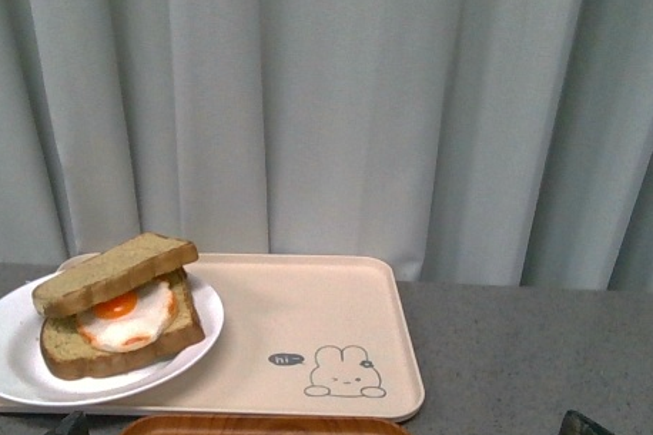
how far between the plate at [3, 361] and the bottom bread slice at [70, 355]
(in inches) 2.6 inches
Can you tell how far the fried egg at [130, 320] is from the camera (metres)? 0.497 metres
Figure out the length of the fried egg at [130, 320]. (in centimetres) 8.2 centimetres
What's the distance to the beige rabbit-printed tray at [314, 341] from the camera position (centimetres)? 54.0 centimetres
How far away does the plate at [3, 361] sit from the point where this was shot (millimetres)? 491 millimetres
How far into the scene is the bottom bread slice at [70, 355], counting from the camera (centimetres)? 47.5 centimetres
